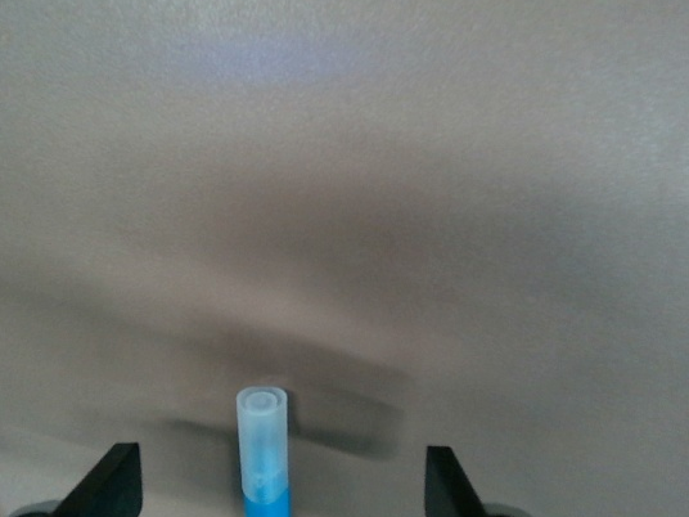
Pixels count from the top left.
Query: For this image, determine the depth of the point at column 473, row 82. Report lengths in cm. A rough figure will do. Tell me briefly.
Result: 13 centimeters, roughly.
Query: For this image, determine the depth of the point at column 140, row 350. Report lengths in cm. A rough figure will do. Tell me briefly.
Result: 15 centimeters, roughly.
Query: For this image, determine the depth of the point at column 487, row 477. Report lengths in cm. A rough figure will do. Tell me briefly.
Result: 17 centimeters, roughly.
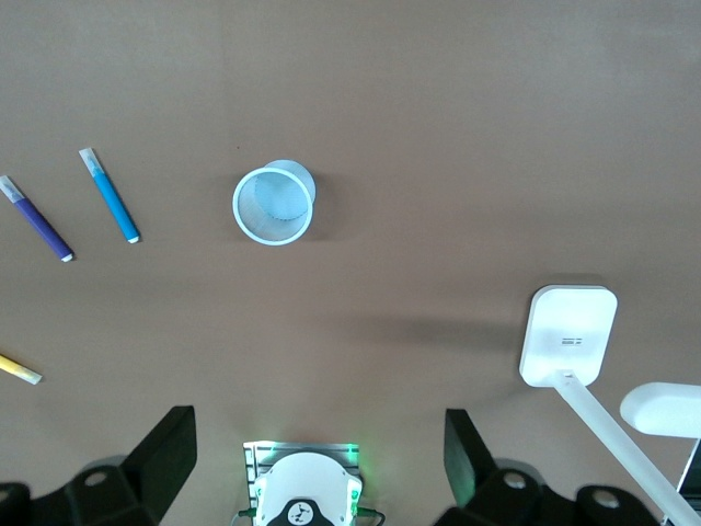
Query: For this image, determine the depth of the point at column 410, row 137. Report lengths in cm. A rough figure will do. Tell me briefly.
Result: 54 centimeters, roughly.
Query: For this image, determine the depth of the point at column 563, row 437. Report lengths in cm. A rough figure will do. Tell me briefly.
Result: 72 centimeters, roughly.
Query: For this image, determine the depth of the point at column 13, row 186. Report lengths in cm. A rough figure will do. Tell me briefly.
Result: 57 centimeters, roughly.
